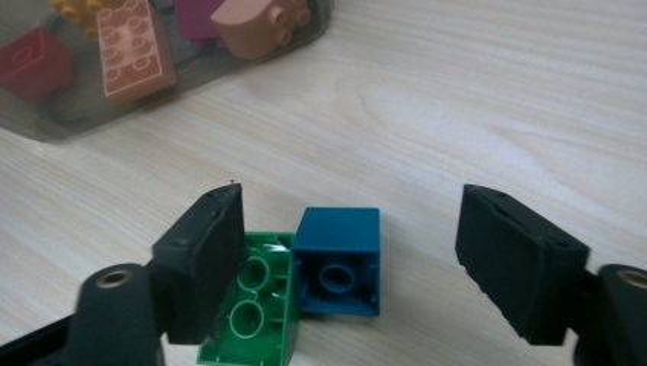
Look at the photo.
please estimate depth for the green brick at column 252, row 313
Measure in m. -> 0.125 m, roughly.
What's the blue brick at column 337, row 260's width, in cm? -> Roughly 3.0 cm.
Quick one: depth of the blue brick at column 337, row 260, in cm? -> 12.2 cm from the camera.
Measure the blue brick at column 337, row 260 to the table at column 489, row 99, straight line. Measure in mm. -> ~112 mm
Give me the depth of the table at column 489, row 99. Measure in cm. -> I'd say 16.4 cm.
